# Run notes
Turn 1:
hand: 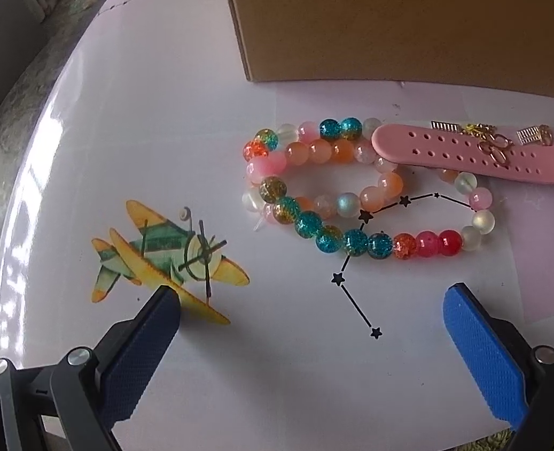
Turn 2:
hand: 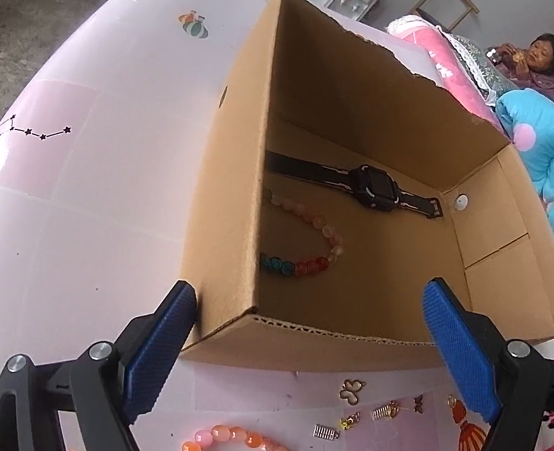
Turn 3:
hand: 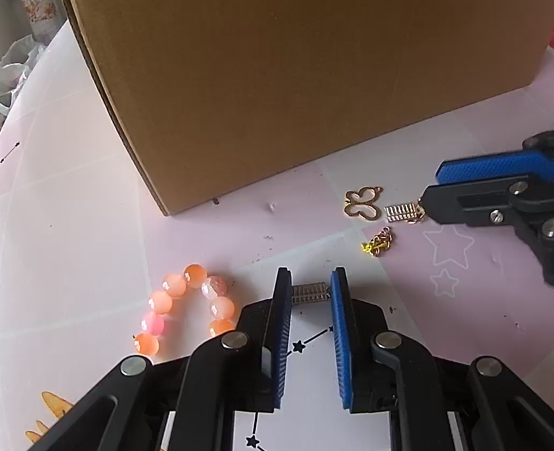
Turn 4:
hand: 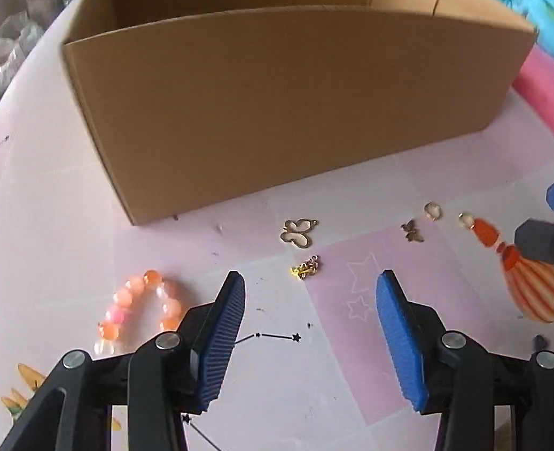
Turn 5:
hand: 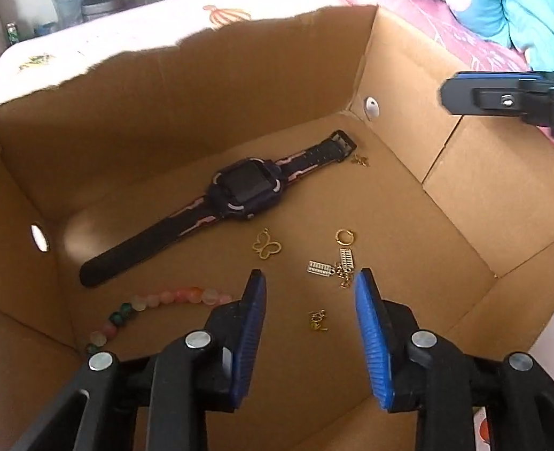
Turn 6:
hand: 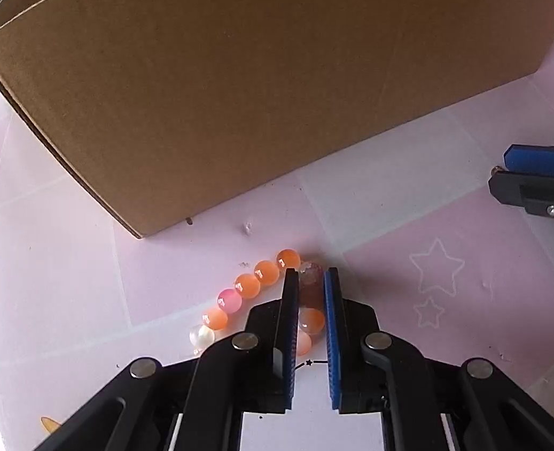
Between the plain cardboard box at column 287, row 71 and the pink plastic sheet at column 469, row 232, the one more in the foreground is the plain cardboard box.
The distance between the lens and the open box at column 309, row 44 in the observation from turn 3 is 10.4 centimeters.
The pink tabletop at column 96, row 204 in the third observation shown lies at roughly 15.9 centimeters from the camera.
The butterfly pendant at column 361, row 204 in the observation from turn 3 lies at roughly 14.6 centimeters from the camera.
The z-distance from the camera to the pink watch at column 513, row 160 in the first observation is 11.5 centimeters.
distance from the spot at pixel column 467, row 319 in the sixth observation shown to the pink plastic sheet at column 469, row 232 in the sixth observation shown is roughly 4.0 centimeters
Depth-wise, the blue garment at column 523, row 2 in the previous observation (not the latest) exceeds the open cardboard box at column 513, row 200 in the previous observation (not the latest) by 12.3 centimeters.
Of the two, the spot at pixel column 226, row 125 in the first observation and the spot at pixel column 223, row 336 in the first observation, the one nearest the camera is the spot at pixel column 223, row 336 in the first observation.
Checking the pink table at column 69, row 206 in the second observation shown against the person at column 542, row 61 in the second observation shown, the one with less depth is the pink table.
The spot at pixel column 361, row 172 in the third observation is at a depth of 15.7 centimeters.
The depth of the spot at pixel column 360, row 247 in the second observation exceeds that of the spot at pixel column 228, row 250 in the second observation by 15.2 centimeters.
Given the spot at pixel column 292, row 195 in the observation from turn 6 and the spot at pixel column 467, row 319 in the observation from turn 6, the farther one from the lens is the spot at pixel column 292, row 195 in the observation from turn 6.
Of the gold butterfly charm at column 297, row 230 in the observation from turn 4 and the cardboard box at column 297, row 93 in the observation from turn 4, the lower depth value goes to the cardboard box.
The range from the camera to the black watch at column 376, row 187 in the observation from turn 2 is 28.2 centimeters.
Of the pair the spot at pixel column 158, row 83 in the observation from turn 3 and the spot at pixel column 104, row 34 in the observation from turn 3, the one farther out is the spot at pixel column 158, row 83 in the observation from turn 3.
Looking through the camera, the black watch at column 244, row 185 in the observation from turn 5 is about 22.0 centimeters away.
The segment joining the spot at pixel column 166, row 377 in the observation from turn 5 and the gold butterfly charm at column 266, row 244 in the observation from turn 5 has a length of 15.0 centimeters.
